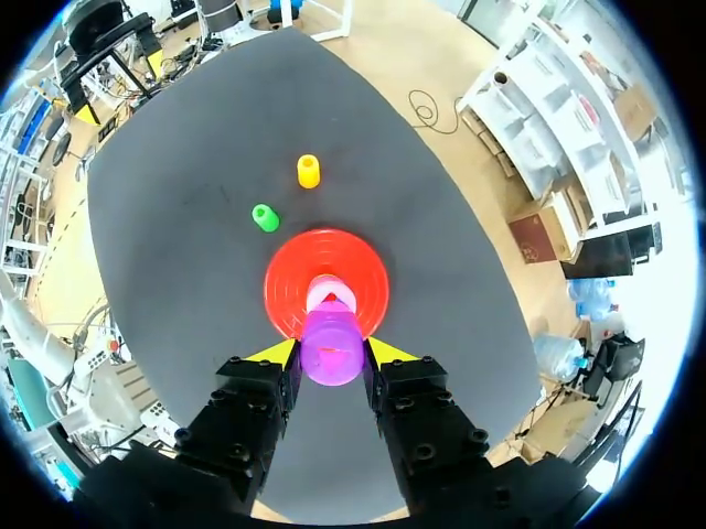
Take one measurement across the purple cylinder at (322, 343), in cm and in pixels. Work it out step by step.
Actual size ~ 3.3 cm
Edges: (301, 343), (362, 343)
Size in pixels = 362 - 301 = 61 px
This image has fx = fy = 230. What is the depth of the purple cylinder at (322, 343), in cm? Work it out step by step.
Depth = focal length * actual size / size in pixels = 230 * 3.3 / 61 = 12.4 cm
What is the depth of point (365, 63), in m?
1.204
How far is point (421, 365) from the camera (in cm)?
9.5
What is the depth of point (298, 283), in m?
0.306
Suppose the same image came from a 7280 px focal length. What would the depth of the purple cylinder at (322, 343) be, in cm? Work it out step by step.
Depth = focal length * actual size / size in pixels = 7280 * 3.3 / 61 = 393.8 cm
